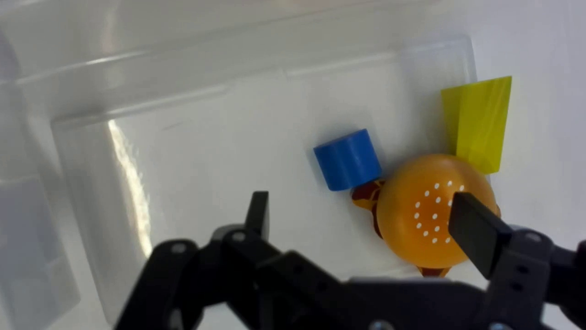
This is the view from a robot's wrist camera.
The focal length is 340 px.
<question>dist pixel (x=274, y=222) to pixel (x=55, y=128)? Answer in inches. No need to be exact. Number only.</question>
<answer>6</answer>
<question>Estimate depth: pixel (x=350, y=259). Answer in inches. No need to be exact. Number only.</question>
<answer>9</answer>
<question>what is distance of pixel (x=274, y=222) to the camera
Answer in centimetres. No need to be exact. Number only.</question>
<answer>23</answer>
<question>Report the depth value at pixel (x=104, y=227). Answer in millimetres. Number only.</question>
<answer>229</answer>
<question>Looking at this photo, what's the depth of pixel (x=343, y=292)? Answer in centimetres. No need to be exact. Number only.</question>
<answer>8</answer>
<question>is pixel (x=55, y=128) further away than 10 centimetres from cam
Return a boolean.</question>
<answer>true</answer>
